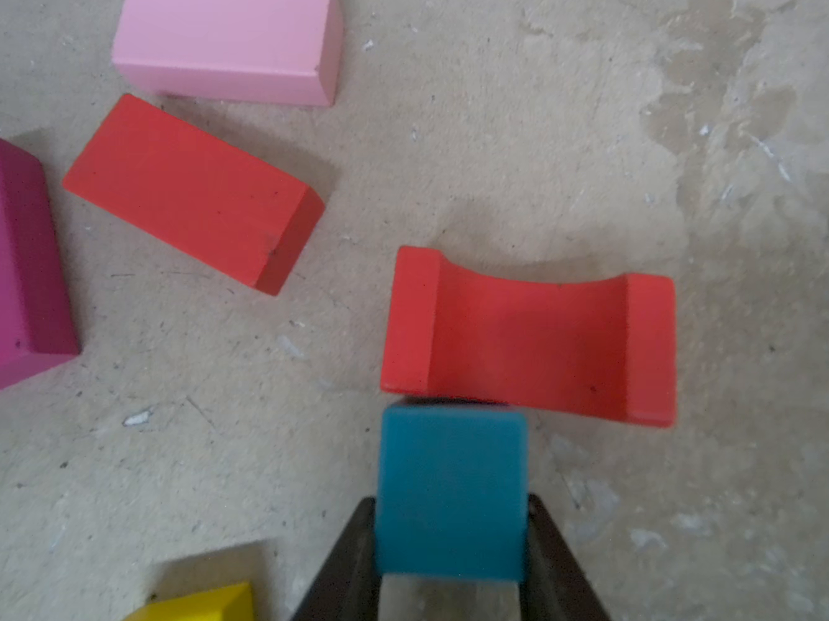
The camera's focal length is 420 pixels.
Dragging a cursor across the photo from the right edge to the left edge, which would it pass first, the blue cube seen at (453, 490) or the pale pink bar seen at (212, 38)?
the blue cube
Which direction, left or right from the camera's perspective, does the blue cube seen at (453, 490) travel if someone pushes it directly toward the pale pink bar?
left
